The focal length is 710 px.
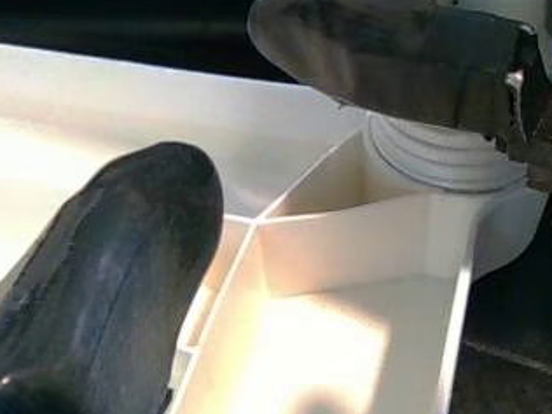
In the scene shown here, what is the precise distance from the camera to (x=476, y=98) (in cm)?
12.6

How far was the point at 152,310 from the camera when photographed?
0.077m

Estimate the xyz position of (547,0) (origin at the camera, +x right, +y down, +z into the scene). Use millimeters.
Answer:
(56, -42, 139)

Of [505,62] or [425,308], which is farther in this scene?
[425,308]

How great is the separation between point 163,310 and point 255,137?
4.82 inches

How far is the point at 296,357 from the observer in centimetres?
16.4

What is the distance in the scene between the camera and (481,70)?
12.2cm

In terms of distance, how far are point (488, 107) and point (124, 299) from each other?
0.081 metres

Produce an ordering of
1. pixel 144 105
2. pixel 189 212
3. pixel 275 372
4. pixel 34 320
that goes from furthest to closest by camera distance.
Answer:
pixel 144 105 → pixel 275 372 → pixel 189 212 → pixel 34 320

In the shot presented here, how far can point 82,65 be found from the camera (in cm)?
20.4

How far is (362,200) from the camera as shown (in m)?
0.182

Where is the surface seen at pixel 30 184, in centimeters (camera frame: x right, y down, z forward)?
(-6.8, -0.7, 20.3)

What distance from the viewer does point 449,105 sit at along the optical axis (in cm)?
13.0

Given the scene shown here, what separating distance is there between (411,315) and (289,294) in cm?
3.0

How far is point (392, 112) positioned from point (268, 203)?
2.29 inches

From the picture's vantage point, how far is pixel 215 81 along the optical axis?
19.6 centimetres

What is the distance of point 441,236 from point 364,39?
5.7 centimetres

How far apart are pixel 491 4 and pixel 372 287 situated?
73mm

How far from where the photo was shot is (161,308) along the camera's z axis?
0.262ft

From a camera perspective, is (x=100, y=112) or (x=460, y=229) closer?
(x=460, y=229)

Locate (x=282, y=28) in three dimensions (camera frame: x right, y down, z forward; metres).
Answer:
(0.001, -0.035, 0.138)

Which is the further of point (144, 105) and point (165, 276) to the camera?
point (144, 105)

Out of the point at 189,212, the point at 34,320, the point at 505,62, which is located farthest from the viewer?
the point at 505,62
